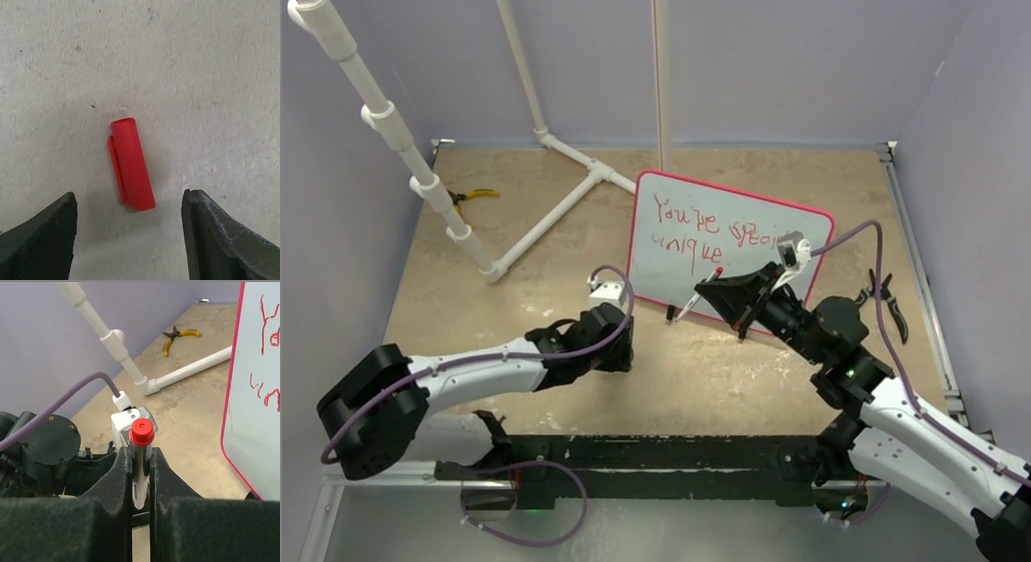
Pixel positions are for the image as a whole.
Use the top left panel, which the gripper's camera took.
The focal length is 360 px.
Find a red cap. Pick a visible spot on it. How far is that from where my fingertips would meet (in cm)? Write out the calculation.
Where the fingertips would meet: at (135, 195), depth ≈ 14.8 cm
Red cap: at (130, 162), depth ≈ 15.7 cm
Forward = object depth - fingertip depth = 15.7 - 14.8 = 0.9 cm
Right of the fingertips ≈ -0.3 cm
Down from the fingertips ≈ -1.3 cm
Straight-line distance = √(forward² + right² + down²) = √(0.9² + (-0.3)² + (-1.3)²) = 1.6 cm
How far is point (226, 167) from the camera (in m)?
0.179
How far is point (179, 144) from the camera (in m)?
0.172
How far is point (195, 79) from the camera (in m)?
0.168
